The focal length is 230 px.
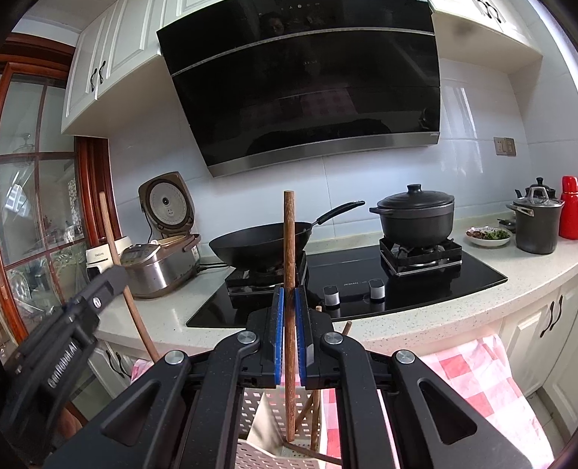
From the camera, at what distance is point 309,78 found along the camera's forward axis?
60.2cm

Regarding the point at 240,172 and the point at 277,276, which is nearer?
the point at 277,276

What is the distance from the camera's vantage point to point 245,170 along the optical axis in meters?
0.843

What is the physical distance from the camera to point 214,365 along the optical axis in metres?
0.063

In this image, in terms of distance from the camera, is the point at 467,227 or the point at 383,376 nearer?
the point at 383,376

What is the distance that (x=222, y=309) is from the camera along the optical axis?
0.554 meters

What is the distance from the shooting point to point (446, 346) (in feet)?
1.150

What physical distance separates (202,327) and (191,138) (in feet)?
2.710

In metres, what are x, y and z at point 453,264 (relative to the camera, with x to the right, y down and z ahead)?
(0.454, 0.083, 0.514)

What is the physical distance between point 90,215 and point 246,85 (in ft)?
3.640

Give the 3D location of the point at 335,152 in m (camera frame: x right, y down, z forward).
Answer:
(0.166, -0.294, 0.777)

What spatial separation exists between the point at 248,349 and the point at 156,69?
94.7 centimetres

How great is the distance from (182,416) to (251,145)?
0.815 metres

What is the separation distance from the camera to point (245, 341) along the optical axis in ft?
0.249

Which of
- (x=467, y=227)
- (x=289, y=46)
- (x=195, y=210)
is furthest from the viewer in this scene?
(x=195, y=210)

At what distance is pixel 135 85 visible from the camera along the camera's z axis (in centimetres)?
62.2

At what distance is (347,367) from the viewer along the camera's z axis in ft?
0.211
